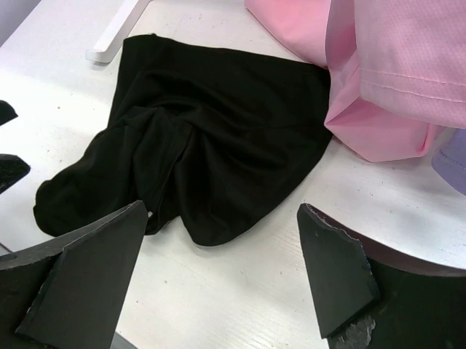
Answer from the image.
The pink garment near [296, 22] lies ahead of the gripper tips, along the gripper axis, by 319 millimetres.
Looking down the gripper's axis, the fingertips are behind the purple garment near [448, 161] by 51 millimetres.
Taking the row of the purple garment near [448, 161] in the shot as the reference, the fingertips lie below it.
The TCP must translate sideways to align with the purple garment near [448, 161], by 154 millimetres to the right.
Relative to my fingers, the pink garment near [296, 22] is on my right.
